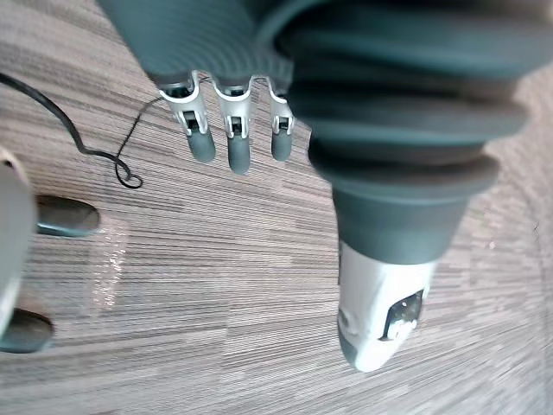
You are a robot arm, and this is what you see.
For this image, determine the depth of the spot at (285, 397). Use m.
In camera coordinates, the spot at (285, 397) has a depth of 0.765 meters.
nearer the camera? the spot at (109, 149) or the spot at (337, 158)
Of the spot at (109, 149) and the spot at (337, 158), the shallower in depth is the spot at (337, 158).
How much is the distance from the spot at (15, 62) to the spot at (337, 158) (m)?
Between the spot at (15, 62) and the spot at (337, 158), the distance is 0.623 meters.
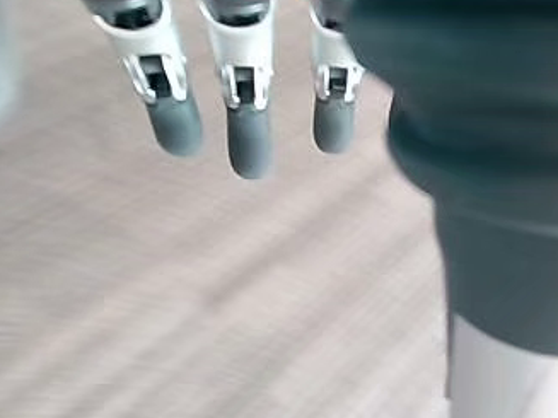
For this image, determine the depth of the spot at (135, 219). Use m.
In camera coordinates, the spot at (135, 219) has a depth of 0.615 meters.
nearer the camera? the spot at (116, 191) or the spot at (451, 365)
Of the spot at (116, 191) and the spot at (451, 365), the shallower in depth is the spot at (451, 365).
How much is the distance from the spot at (79, 103) to the spot at (534, 46) (m)?
Between the spot at (79, 103) and the spot at (534, 46), the distance is 0.600 meters.
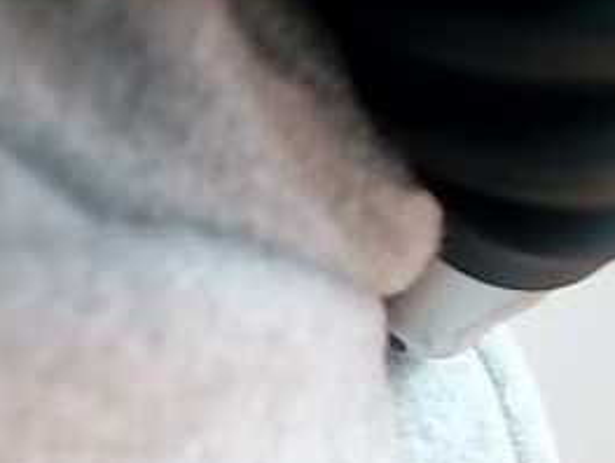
For this image, determine the depth of the spot at (468, 426). Use m.
In camera coordinates, the spot at (468, 426) has a depth of 0.109 meters.
How much is the distance from the spot at (174, 389) to the spot at (75, 178) (m)?
Between the spot at (174, 389) and the spot at (75, 178), the distance is 0.021 meters.
